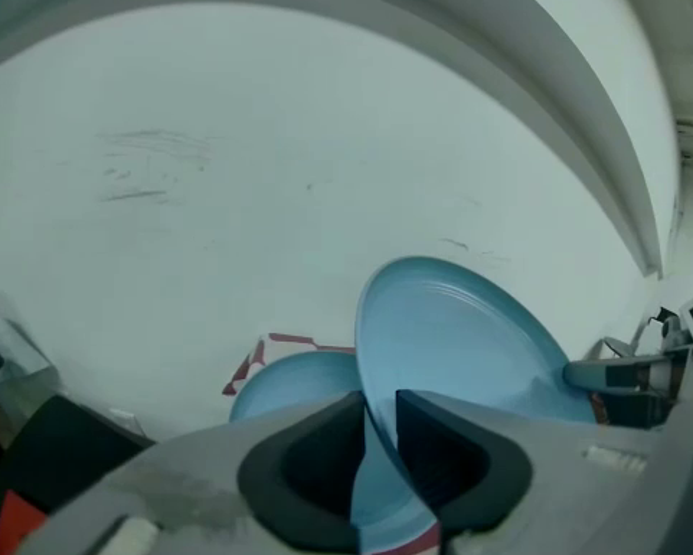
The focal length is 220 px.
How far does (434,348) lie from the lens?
0.15 meters

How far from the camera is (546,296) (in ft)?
1.79

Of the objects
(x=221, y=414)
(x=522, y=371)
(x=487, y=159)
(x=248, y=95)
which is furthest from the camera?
(x=221, y=414)

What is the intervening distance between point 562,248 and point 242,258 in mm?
883

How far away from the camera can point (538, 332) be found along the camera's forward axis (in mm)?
180

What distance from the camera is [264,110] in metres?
0.29

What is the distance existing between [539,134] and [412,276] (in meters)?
0.60

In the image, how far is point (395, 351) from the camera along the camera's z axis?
0.14 m

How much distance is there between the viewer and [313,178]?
0.33 m

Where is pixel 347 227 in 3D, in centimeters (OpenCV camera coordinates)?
(0.2, -8.7, 37.0)

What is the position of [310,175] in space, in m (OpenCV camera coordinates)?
(-0.060, -0.165, 0.332)

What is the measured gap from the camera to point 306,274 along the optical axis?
381 millimetres

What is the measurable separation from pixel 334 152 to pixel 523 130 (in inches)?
18.33

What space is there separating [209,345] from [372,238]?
14.66 inches

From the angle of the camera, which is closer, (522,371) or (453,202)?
(522,371)

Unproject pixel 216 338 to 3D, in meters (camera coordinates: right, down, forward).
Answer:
(-0.249, 0.114, 0.382)

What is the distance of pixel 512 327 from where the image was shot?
7.49 inches

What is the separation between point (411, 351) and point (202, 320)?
38.6cm

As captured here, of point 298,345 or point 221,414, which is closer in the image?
point 298,345

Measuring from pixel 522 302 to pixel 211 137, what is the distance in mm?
826

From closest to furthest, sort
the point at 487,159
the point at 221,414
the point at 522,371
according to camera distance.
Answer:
1. the point at 522,371
2. the point at 487,159
3. the point at 221,414

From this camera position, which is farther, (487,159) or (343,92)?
(487,159)

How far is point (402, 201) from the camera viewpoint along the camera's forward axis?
0.37 m
